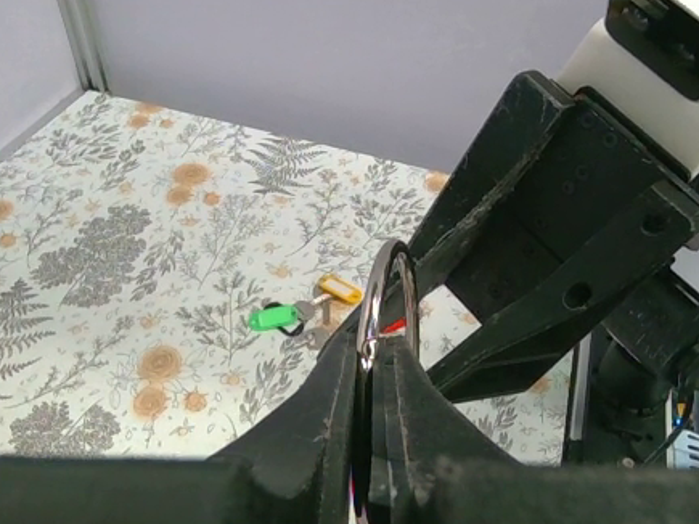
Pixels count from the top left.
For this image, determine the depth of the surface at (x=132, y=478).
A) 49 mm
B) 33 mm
B) 33 mm
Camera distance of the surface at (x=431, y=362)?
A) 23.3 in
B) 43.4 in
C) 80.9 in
A) 23.3 in
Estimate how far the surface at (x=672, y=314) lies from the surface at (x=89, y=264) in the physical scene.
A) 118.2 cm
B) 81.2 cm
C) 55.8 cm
C) 55.8 cm
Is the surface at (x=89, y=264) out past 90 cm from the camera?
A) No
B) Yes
A) No
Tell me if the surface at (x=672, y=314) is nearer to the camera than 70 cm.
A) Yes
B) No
A) Yes
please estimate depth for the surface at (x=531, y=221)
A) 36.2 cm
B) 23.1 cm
B) 23.1 cm
